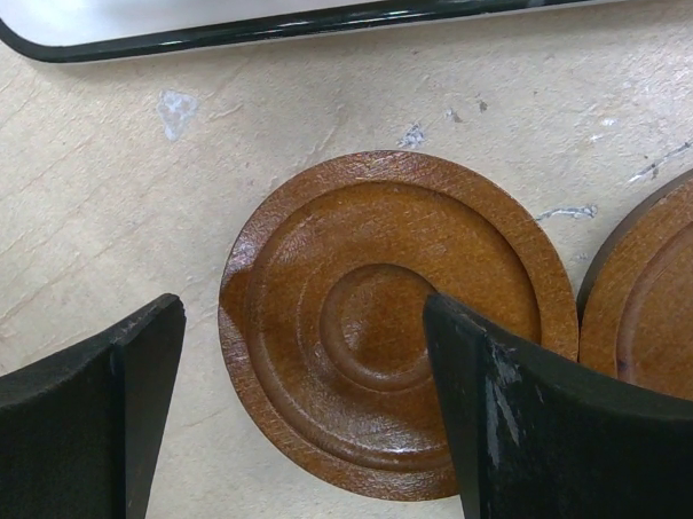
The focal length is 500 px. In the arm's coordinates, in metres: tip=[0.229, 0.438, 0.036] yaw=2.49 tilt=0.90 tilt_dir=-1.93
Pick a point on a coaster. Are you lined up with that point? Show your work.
Coaster: at (390, 227)
Spot straight below the gripper: (315, 298)
Offset right in the picture ≈ 0.024 m
Offset up in the picture ≈ 0.023 m
Picture right, in the arm's axes = (cos(yaw), sin(yaw)) = (cos(2.49), sin(2.49)) = (-0.795, 0.606)
Picture up, in the arm's axes = (-sin(yaw), cos(yaw)) = (-0.606, -0.795)
Move = offset right · picture right + offset up · picture up = 0.024 · (-0.795, 0.606) + 0.023 · (-0.606, -0.795) = (-0.033, -0.004) m
New position = tip + move = (0.229, 0.438) + (-0.033, -0.004) = (0.196, 0.434) m
Distance to move = √((-0.033)² + (-0.004)²) = 0.033 m
Lined up (within 0.02 m)? 0.033 ≥ 0.02, so no
